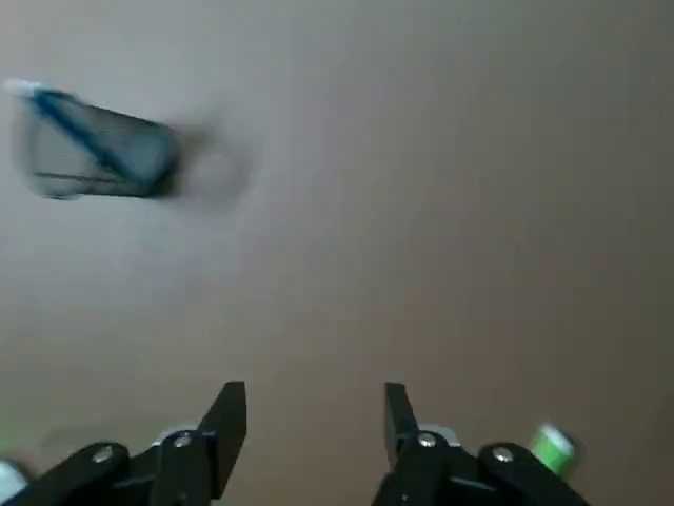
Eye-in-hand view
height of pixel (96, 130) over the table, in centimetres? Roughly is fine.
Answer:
Approximately 5 centimetres
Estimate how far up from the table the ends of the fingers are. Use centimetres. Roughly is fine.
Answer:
Approximately 20 centimetres
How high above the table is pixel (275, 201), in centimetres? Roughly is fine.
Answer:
Approximately 0 centimetres
